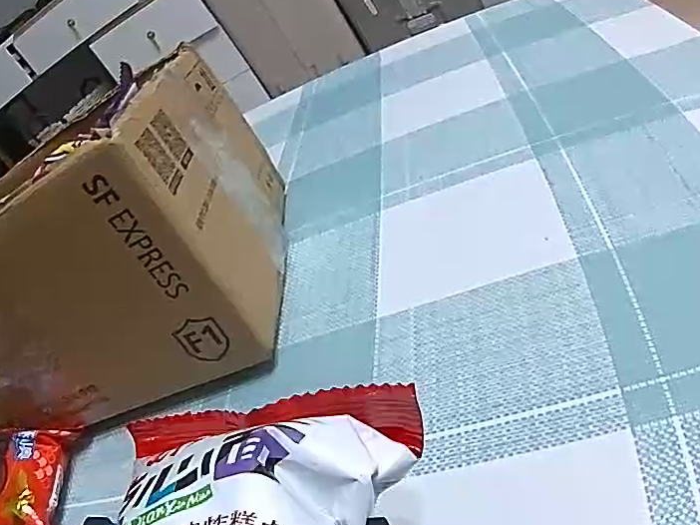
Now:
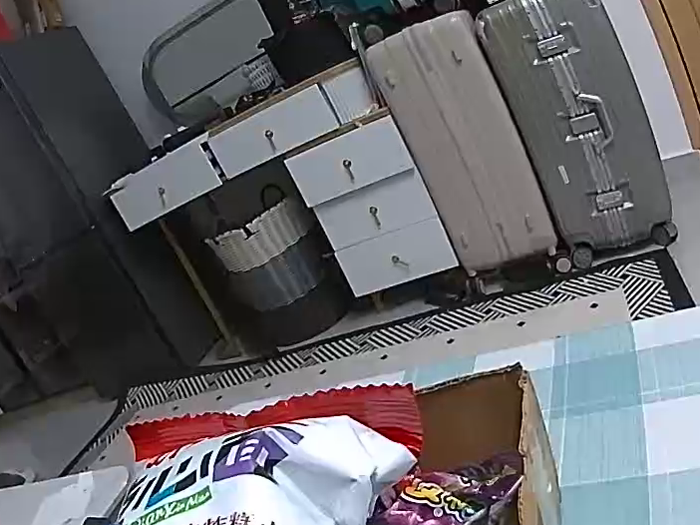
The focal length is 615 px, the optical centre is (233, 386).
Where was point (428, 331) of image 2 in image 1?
hidden
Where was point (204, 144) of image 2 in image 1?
[10, 46]
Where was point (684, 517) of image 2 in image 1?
[414, 158]
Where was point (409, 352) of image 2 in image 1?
hidden
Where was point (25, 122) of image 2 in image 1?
out of view
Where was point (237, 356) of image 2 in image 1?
hidden
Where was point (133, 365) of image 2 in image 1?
out of view
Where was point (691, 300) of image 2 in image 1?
hidden
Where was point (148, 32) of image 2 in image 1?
out of view
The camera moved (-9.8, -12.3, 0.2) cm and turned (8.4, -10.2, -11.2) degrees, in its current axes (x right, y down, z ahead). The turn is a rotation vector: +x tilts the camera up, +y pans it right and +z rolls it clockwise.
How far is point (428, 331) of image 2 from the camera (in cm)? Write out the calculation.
Same point in image 1: hidden, so can't triangulate
Depth ≈ 165.8 cm
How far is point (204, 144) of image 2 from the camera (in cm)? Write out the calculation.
Same point in image 1: (10, 46)
Lens distortion: too large to triangulate
Depth ≈ 177.7 cm
